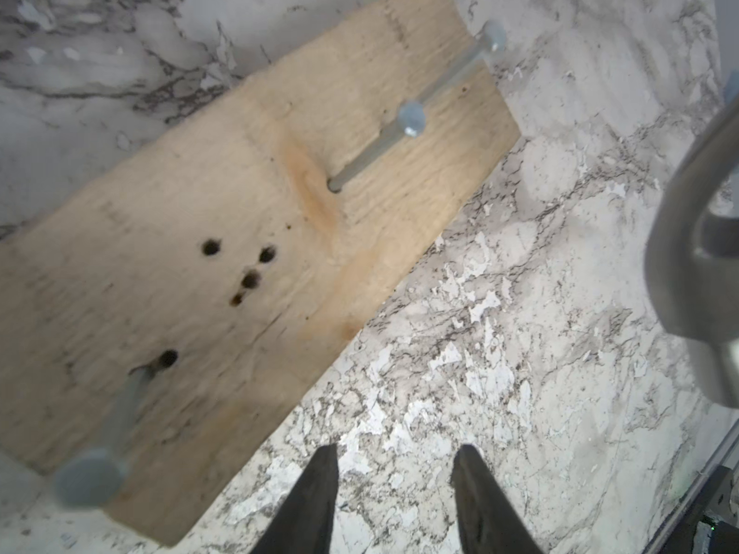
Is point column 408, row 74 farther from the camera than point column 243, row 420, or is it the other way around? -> point column 408, row 74
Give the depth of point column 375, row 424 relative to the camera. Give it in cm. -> 15.9 cm
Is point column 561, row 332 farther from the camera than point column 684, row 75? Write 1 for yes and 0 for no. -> 0
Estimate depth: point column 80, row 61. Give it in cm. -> 11.4 cm
